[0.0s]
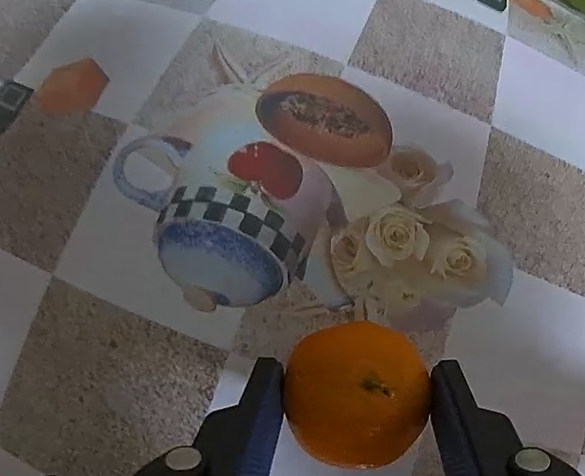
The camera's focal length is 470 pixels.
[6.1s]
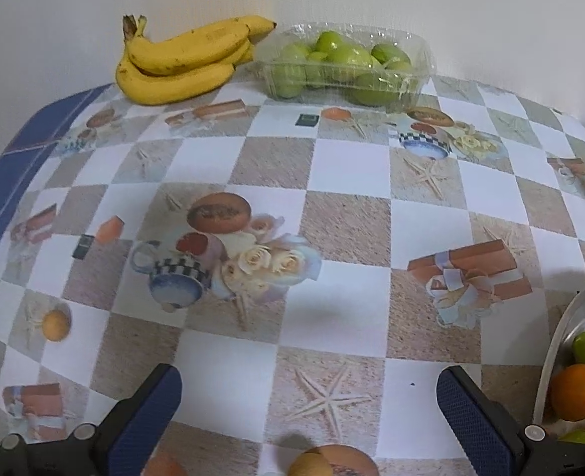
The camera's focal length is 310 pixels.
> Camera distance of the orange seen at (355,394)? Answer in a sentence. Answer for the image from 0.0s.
Relative to the camera, the orange seen at (355,394) sits at a depth of 10.6 centimeters.
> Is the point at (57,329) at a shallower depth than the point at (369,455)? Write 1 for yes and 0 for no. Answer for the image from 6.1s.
0
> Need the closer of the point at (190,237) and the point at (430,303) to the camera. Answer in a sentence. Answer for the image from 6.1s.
Between the point at (190,237) and the point at (430,303), the one closer to the camera is the point at (430,303).
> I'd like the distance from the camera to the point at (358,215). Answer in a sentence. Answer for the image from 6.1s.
Measured from the camera, the point at (358,215) is 22.6 centimeters away.
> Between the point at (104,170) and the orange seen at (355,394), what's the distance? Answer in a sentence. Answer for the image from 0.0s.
The orange seen at (355,394) lies at a distance from the point at (104,170) of about 11.5 centimeters.
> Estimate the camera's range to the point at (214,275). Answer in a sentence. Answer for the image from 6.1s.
Relative to the camera, the point at (214,275) sits at a depth of 20.8 centimeters.
